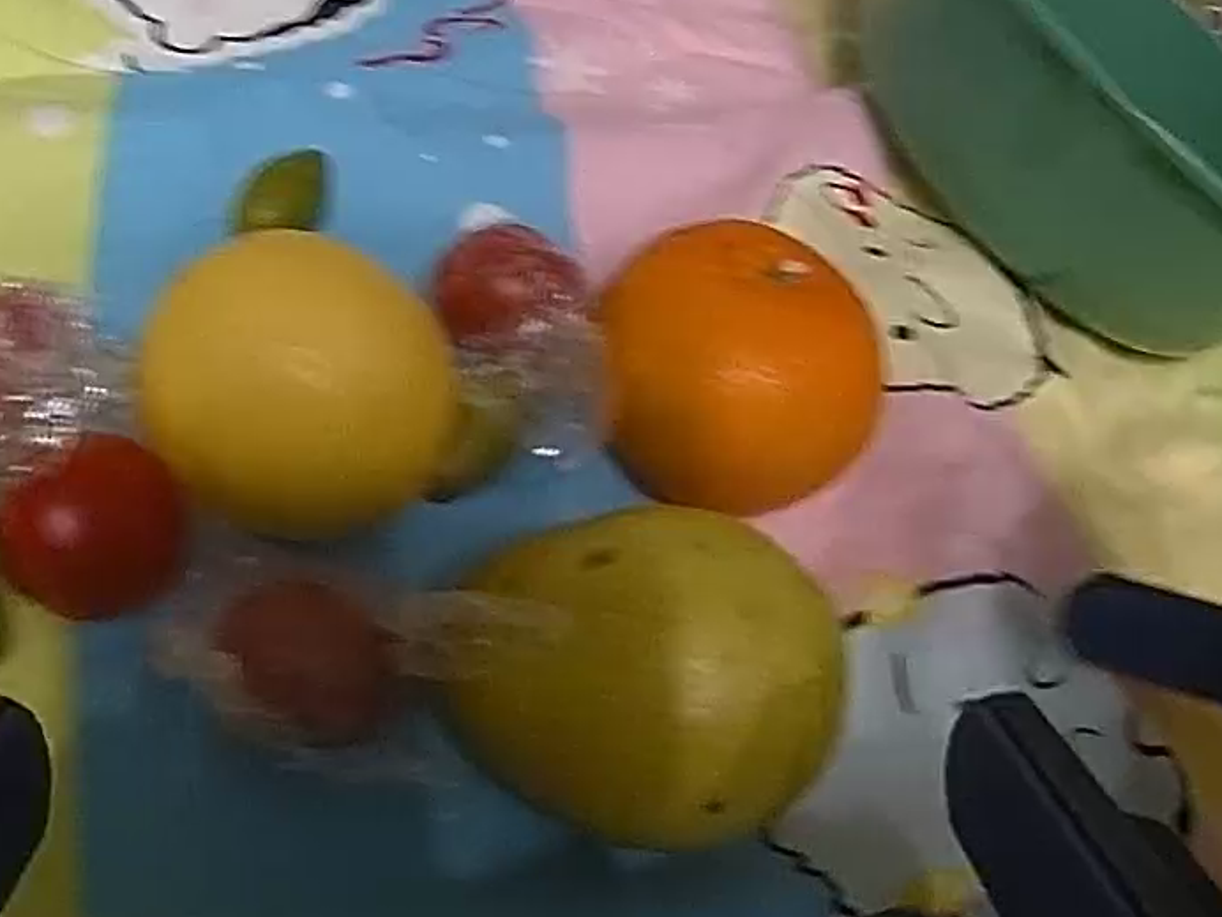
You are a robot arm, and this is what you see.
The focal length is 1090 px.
Prompt: Hey, how wide's the lemon at (299, 400)? I need it in m. A rough figure will do.
Response: 0.06

Prompt: Need depth of the red fruit at (92, 527) from the camera. I need it in m. A rough figure will do.
Response: 0.17

Prompt: need distance the red fruit at (92, 527) to the lemon at (299, 400)
I need it in m. A rough figure will do.
Response: 0.04

Prompt: Along the viewing direction, how far away is the lemon at (299, 400)? I need it in m. A rough figure will do.
Response: 0.17

